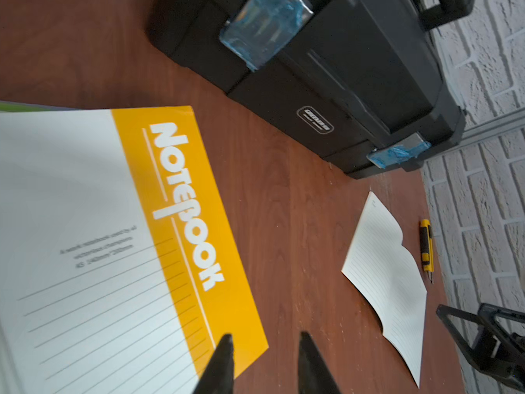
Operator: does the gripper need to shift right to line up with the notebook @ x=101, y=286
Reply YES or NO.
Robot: NO.
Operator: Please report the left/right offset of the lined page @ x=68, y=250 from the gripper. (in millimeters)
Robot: left 117
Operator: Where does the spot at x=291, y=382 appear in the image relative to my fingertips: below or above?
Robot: Below.
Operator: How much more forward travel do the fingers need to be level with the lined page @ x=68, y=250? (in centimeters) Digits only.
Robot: 6.0
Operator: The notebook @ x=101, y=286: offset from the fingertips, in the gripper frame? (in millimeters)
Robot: left 101 / down 31 / forward 56
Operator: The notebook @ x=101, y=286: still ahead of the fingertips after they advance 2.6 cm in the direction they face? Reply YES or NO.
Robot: YES.
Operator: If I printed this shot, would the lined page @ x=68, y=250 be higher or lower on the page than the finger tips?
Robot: Higher.
